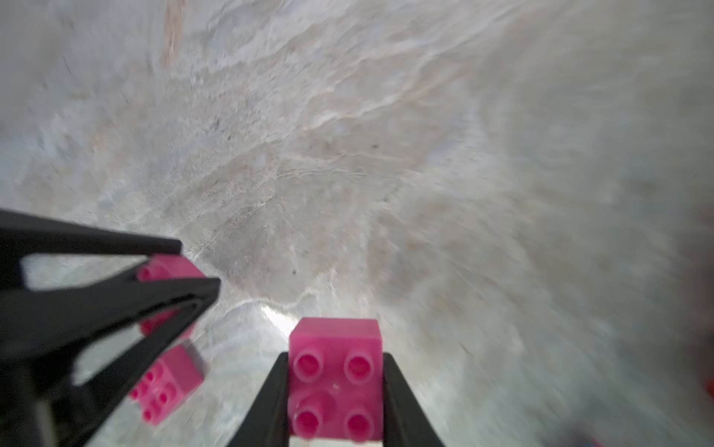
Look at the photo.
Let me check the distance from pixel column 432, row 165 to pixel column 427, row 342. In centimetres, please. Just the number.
10.0
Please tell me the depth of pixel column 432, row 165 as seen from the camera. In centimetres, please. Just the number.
15.5
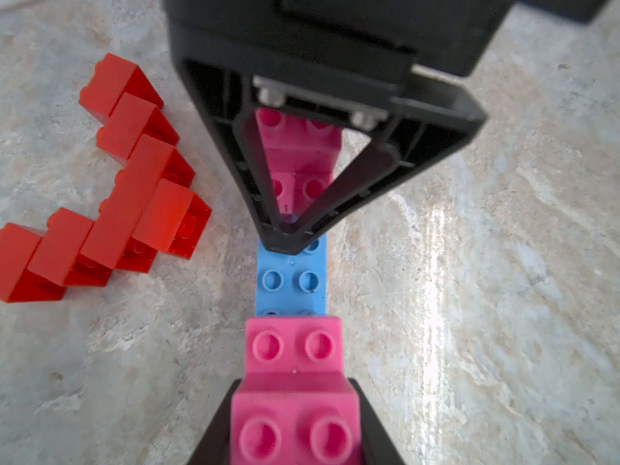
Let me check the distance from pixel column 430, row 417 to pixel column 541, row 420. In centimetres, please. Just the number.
6.1
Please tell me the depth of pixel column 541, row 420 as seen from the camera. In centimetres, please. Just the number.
15.6
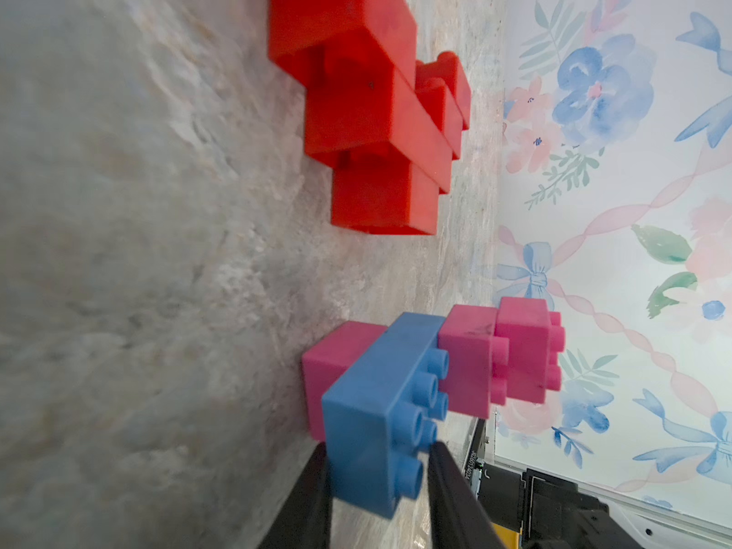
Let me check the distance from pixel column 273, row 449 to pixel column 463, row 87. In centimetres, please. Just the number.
16.3
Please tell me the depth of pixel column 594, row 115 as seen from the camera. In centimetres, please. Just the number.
49.3
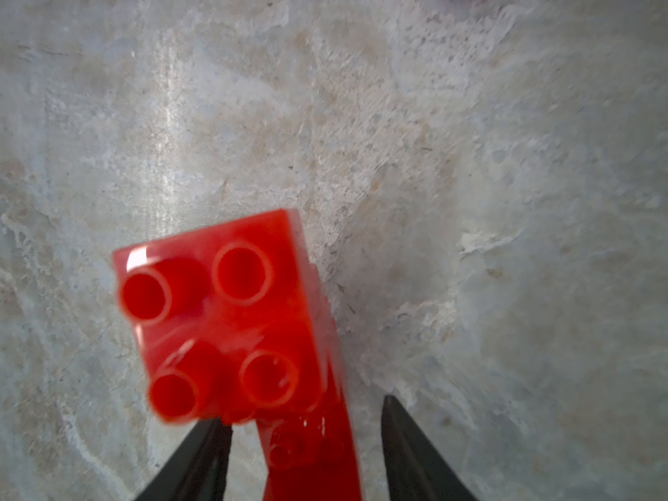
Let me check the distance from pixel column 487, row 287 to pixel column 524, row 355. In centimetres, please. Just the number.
3.5
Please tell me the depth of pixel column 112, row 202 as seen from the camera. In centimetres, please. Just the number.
11.9
